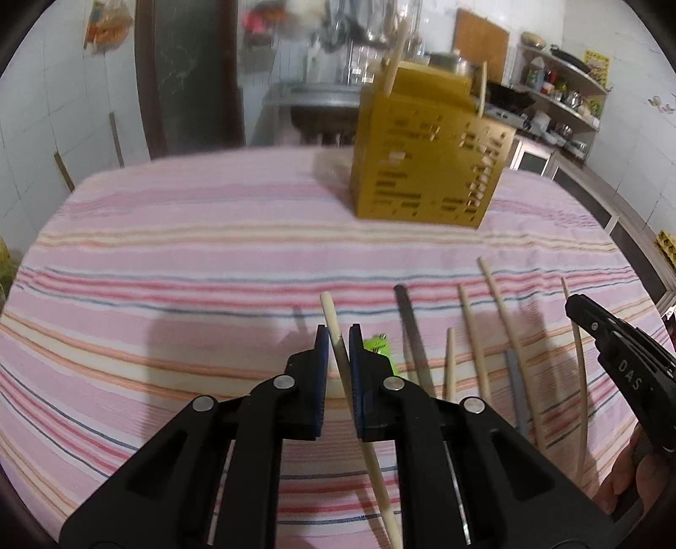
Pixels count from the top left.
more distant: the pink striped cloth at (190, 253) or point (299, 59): point (299, 59)
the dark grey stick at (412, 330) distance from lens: 17.4 cm
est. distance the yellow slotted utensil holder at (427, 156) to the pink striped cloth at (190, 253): 23.2 cm
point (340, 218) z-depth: 25.8 cm
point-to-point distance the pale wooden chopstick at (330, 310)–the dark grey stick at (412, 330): 7.4 cm
